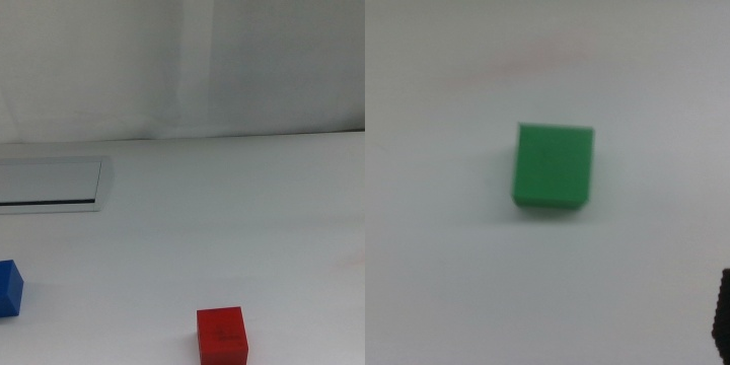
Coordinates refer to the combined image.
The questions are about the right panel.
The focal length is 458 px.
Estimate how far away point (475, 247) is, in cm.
34.0
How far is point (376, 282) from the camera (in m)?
0.338
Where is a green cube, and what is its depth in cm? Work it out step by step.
Position in the image: (554, 164)
Edge pixels: (515, 163), (591, 170)
Apparent span = sqrt((591 - 515)**2 + (170 - 163)**2) = 76 px
Physical span ~ 4.9 cm
Depth = focal length * physical span / apparent span = 458 * 4.9 / 76 = 29.5 cm
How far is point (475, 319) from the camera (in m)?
0.332
